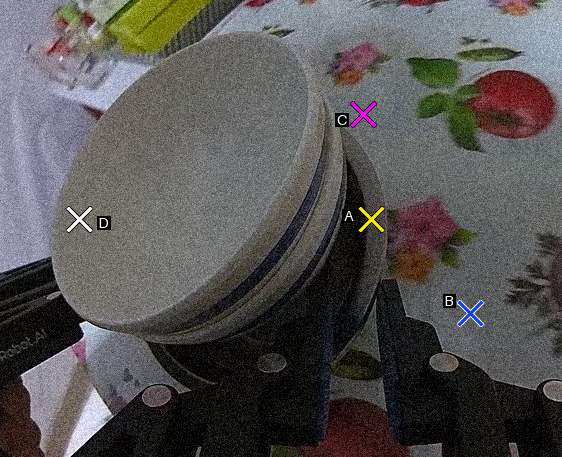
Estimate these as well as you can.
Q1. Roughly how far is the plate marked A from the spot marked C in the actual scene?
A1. about 0.165 m

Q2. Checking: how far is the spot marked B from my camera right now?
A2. about 0.179 m

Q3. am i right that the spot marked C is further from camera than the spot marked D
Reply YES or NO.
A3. YES

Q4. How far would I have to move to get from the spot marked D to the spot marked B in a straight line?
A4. about 0.198 m

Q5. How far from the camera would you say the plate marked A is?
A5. about 0.134 m

